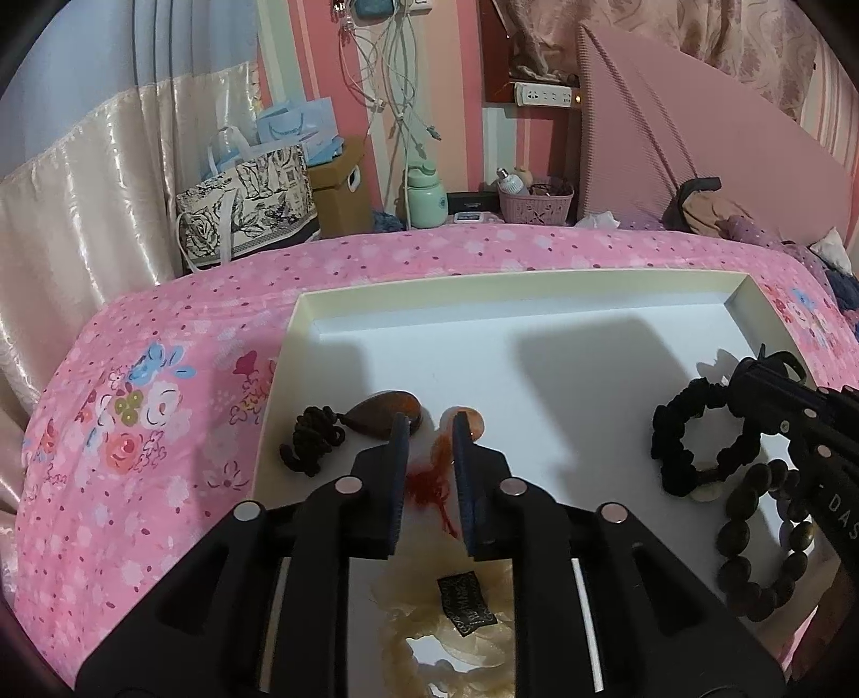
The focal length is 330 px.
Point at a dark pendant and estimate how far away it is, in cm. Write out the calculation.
Position in the image: (371, 417)
Edges: (345, 425), (421, 407)
Apparent size = sqrt((421 - 345)^2 + (425 - 407)^2) = 78 px
Physical size: about 3.8 cm
Distance = focal length * physical size / apparent size = 330 * 3.8 / 78 = 16.1 cm
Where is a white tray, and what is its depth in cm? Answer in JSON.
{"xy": [565, 362], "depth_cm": 17.1}
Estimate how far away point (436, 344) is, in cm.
18.5
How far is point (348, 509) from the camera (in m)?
0.071
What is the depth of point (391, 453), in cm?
9.5
